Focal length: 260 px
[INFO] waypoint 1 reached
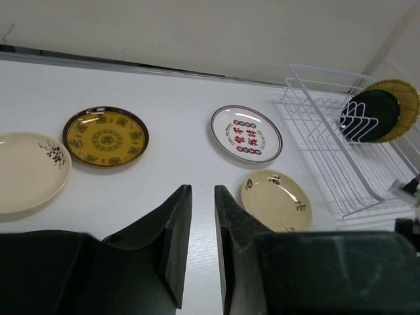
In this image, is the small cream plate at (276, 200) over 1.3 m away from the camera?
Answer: Nope
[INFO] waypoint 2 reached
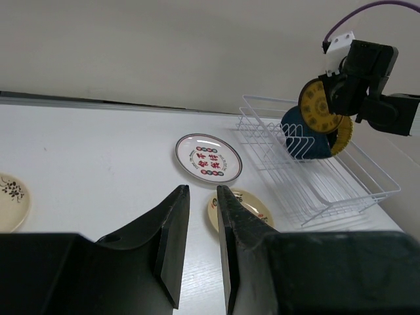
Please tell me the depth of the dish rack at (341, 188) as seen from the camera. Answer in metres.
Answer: Somewhere near 0.77 m.
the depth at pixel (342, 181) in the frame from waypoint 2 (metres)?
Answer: Maybe 0.80 m.
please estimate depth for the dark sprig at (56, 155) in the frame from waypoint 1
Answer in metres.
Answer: The camera is 0.42 m from the dark sprig at (56, 155) in the frame from waypoint 1.
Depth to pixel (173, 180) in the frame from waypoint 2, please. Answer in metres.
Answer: Its depth is about 0.57 m.
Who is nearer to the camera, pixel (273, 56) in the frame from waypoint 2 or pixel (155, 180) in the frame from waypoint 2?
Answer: Pixel (155, 180) in the frame from waypoint 2.
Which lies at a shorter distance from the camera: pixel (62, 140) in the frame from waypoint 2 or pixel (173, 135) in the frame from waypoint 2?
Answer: pixel (62, 140) in the frame from waypoint 2
